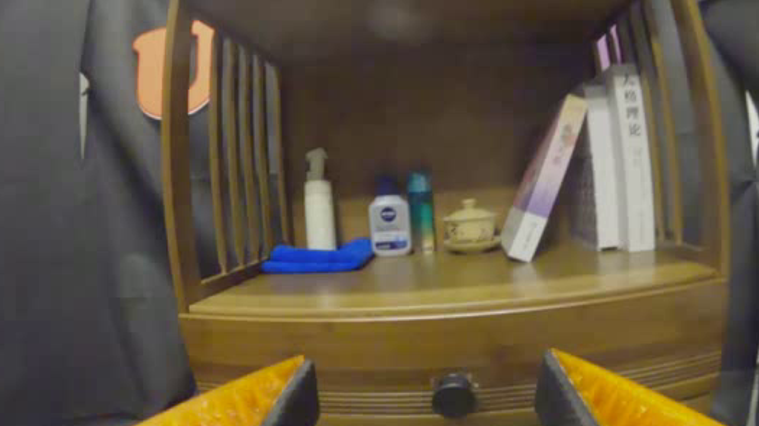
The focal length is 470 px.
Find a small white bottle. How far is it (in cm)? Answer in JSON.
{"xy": [392, 237], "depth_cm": 69.9}
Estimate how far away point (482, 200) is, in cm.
73.7
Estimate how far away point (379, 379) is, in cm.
38.4
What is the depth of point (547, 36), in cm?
69.7
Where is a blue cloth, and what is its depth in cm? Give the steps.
Pixel: (288, 262)
Edge pixels: (264, 263), (372, 252)
Size in pixels = sqrt((372 - 264)**2 + (263 - 252)**2) = 109 px
True size ~ 15.1 cm
Depth = focal length * true size / size in pixels = 470 * 15.1 / 109 = 65.1 cm
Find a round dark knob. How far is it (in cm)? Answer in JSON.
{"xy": [456, 399], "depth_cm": 33.9}
